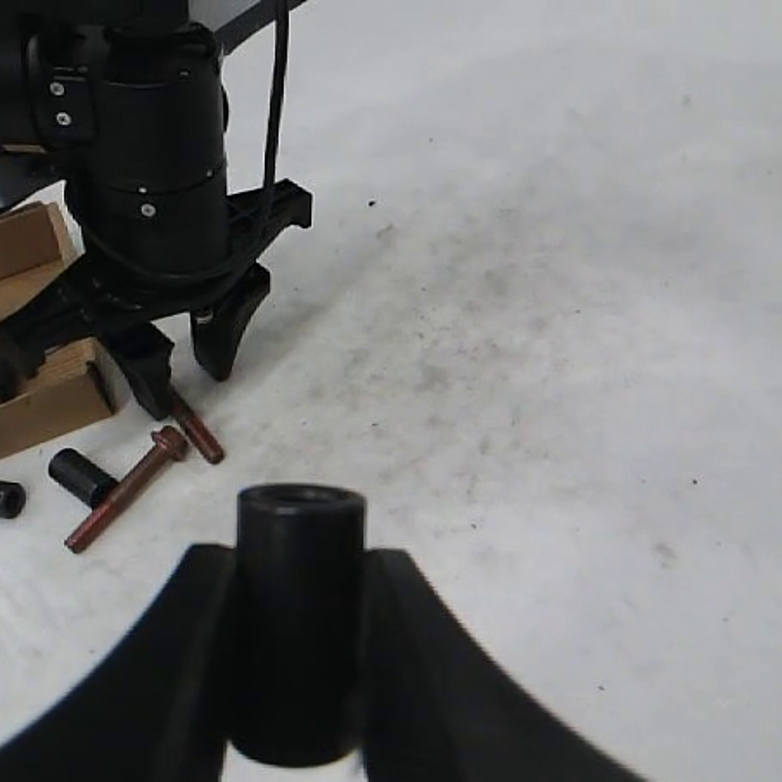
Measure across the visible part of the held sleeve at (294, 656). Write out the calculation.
Physical span ≈ 3.6 cm
Opposite edges: (290, 767), (301, 485)
Span in the image = √((301 − 290)² + (767 − 485)²) = 282 px
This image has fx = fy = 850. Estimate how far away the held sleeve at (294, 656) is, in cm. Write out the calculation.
Distance from the camera = focal length × physical span / span in the image = 850 × 3.6 / 282 = 10.9 cm
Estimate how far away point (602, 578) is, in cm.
34.1
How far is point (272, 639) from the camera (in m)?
0.108
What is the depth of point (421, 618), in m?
0.094
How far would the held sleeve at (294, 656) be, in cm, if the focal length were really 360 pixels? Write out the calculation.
Distance from the camera = focal length × physical span / span in the image = 360 × 3.6 / 282 = 4.6 cm
